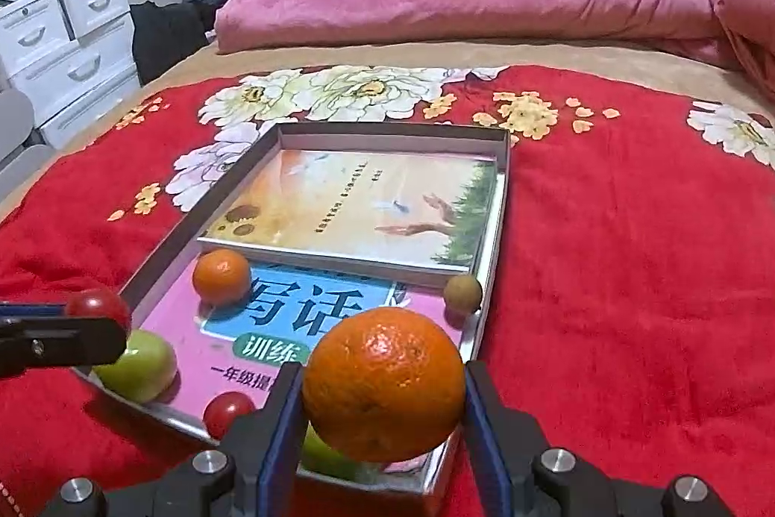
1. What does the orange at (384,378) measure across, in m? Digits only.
0.038
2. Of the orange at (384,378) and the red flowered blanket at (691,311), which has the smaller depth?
orange
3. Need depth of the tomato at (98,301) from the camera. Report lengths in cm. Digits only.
16.0
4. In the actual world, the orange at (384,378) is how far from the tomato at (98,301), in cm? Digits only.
13.3
